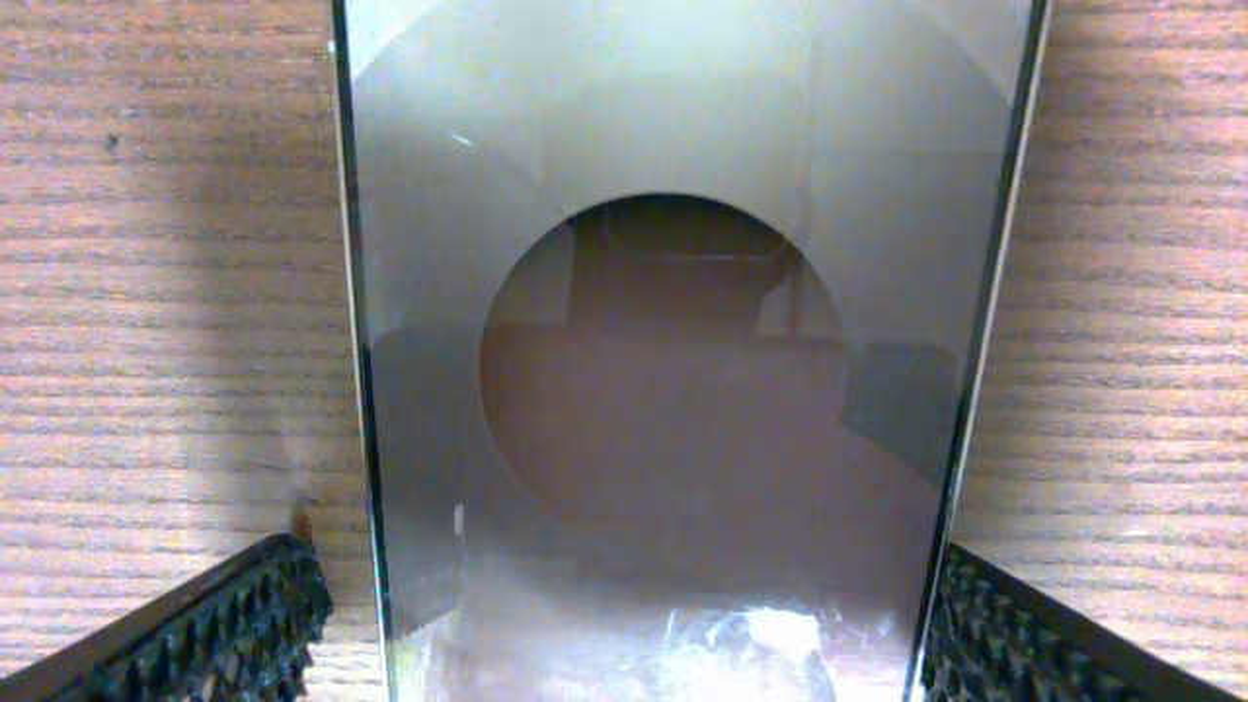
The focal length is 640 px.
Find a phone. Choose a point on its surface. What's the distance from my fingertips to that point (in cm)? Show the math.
Where the fingertips would meet: at (622, 577), depth ≈ 9.5 cm
Phone: at (677, 192), depth ≈ 7.7 cm
Ahead = object depth - fingertip depth = 7.7 - 9.5 = -1.8 cm
Right of the fingertips ≈ 0.7 cm
Down from the fingertips ≈ -5.3 cm
Total distance = √(ahead² + right² + down²) = √((-1.8)² + 0.7² + (-5.3)²) = 5.6 cm
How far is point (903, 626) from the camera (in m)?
0.10
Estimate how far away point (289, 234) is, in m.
0.08
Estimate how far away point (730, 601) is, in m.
0.09
